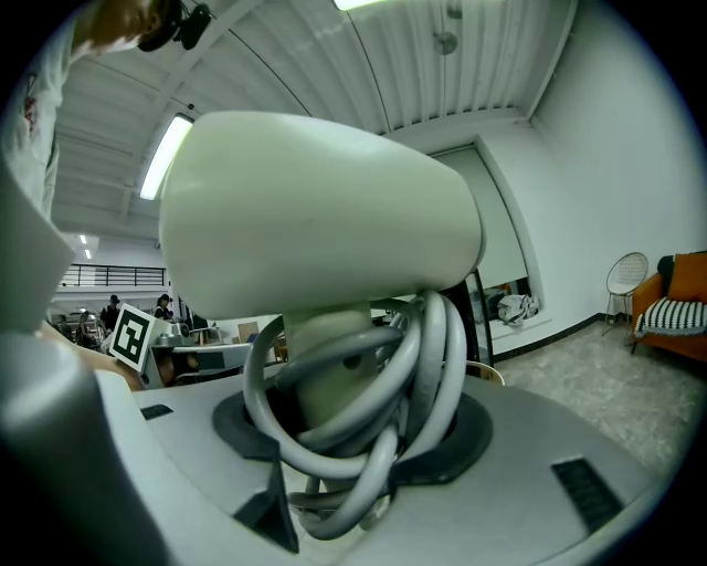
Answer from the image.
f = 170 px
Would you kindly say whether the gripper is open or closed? I can't tell for certain, because the bulky item and its coiled cord hide where the jaws would meet.
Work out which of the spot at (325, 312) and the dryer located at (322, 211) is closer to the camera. The dryer located at (322, 211).
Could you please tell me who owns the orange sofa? I'm afraid the photo can't show who owns the sofa.
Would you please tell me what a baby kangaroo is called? A joey.
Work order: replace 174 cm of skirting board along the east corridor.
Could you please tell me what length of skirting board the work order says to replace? The work order says to replace 174 cm of skirting board.
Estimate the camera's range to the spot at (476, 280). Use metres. ~1.35 meters.
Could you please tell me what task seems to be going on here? It looks like a pale hair dryer with its cord bundled around the handle is being handled or picked up.
